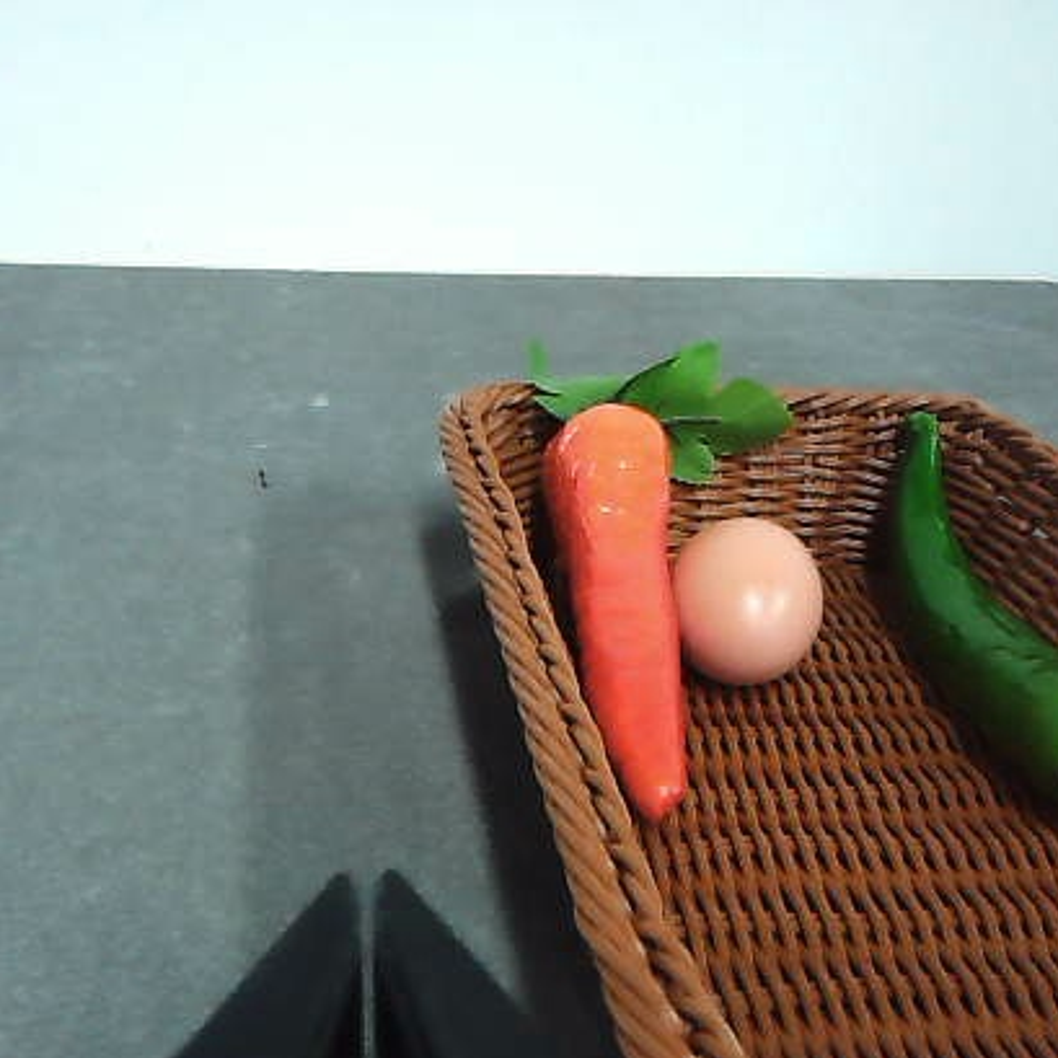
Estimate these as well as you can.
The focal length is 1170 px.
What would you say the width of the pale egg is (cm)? roughly 4.0cm
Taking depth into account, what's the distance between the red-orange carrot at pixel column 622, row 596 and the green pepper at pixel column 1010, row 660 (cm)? roughly 10.4cm
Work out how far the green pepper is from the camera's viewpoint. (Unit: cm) roughly 31.6cm
